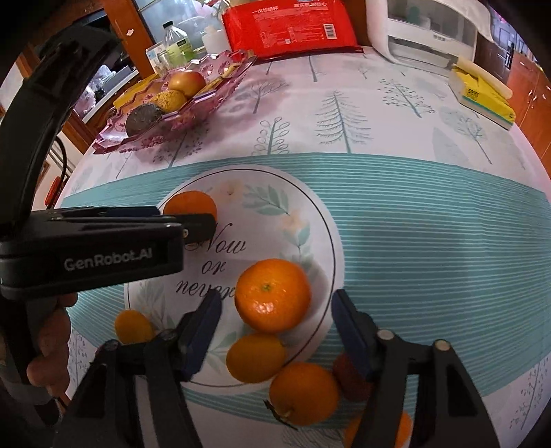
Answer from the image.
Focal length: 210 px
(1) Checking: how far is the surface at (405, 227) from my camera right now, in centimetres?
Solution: About 14.4 centimetres from the camera.
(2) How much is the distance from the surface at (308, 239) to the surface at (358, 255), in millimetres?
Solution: 39 millimetres or so.
